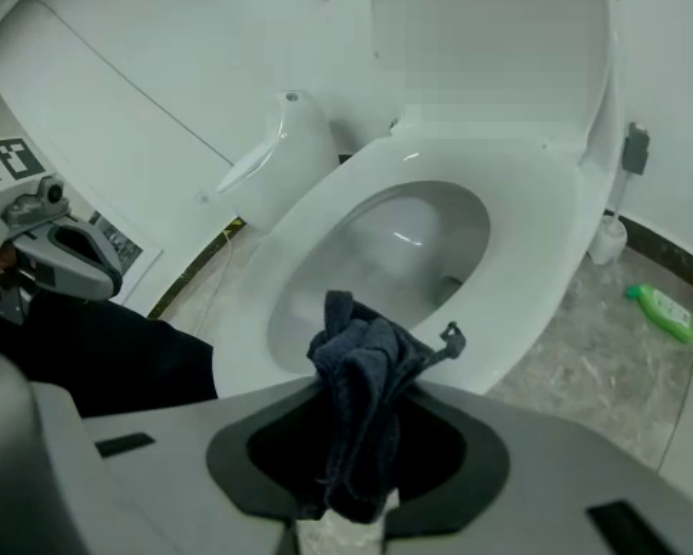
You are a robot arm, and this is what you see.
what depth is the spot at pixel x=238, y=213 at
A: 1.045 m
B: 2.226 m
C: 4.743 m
A
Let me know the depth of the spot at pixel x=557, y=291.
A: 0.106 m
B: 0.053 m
A
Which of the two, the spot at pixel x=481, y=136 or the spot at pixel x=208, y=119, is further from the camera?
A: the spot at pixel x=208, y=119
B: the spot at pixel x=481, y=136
A
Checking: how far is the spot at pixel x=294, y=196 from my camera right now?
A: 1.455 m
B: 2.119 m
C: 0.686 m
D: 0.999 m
D
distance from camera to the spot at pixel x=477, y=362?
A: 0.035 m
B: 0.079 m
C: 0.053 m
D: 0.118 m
D
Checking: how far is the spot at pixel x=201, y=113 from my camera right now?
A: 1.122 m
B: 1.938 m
A
